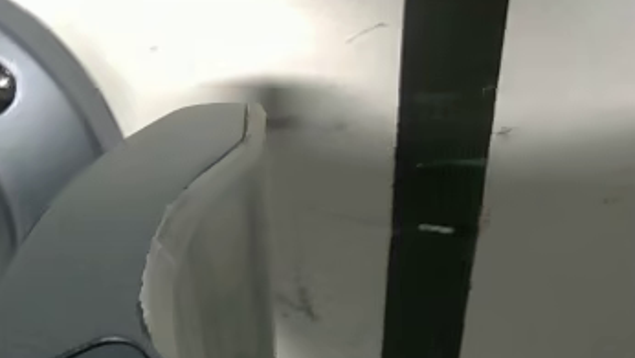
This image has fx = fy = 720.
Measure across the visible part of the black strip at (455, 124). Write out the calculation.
Physical span ≈ 2.0 cm
Endpoints: (398, 117), (491, 129)
Span in the image = sqrt((491 - 398)^2 + (129 - 117)^2) = 94 px
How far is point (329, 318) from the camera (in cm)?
19.0
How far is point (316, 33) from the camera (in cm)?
15.1
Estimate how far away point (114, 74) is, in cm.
16.7
